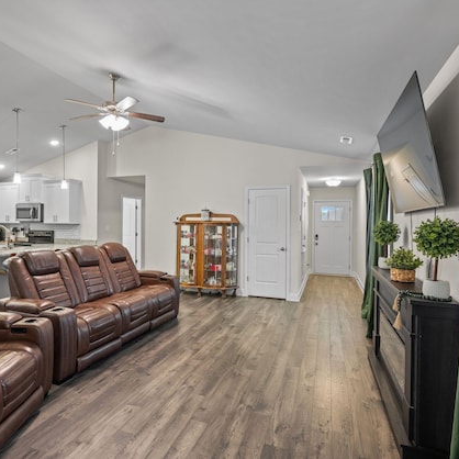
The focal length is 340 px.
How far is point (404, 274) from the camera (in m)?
2.494
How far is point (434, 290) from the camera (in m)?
1.898
